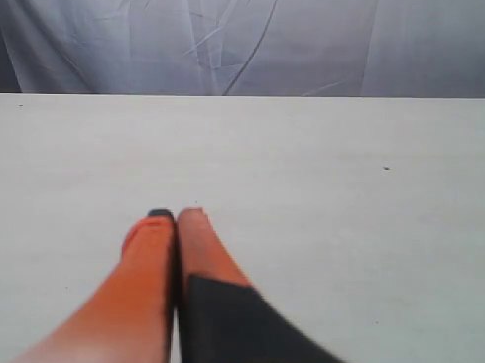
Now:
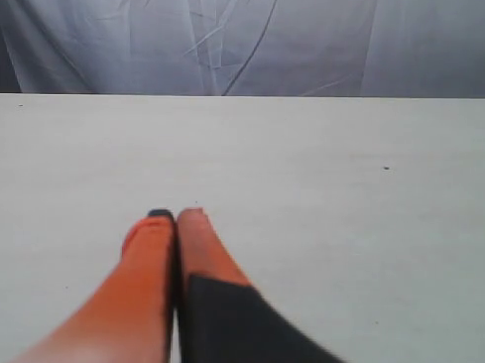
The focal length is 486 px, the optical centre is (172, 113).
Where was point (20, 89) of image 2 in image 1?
[20, 89]
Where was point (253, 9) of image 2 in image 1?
[253, 9]
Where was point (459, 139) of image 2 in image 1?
[460, 140]
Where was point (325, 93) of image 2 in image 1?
[326, 94]
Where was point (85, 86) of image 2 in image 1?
[85, 86]
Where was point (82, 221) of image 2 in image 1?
[81, 221]
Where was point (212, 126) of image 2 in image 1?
[212, 126]
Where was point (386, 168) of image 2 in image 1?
[386, 168]
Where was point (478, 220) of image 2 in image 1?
[479, 221]
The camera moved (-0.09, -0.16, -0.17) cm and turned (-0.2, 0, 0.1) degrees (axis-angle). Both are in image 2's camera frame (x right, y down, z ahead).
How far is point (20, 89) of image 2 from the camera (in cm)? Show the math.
Same point in image 1: (20, 89)
Lens distortion: small
Without the rotation = (20, 89) rotated by (0.2, 0, -0.1) degrees = (20, 88)
Disparity in y = 88 - 89 = -1 px, too small to triangulate
Estimated depth ≈ 100.1 cm
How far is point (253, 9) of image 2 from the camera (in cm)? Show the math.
Same point in image 1: (253, 9)
Lens distortion: small
Without the rotation = (253, 9) rotated by (0.2, 0, -0.1) degrees = (253, 7)
Disparity in y = 7 - 9 = -2 px, too small to triangulate
Estimated depth ≈ 80.3 cm
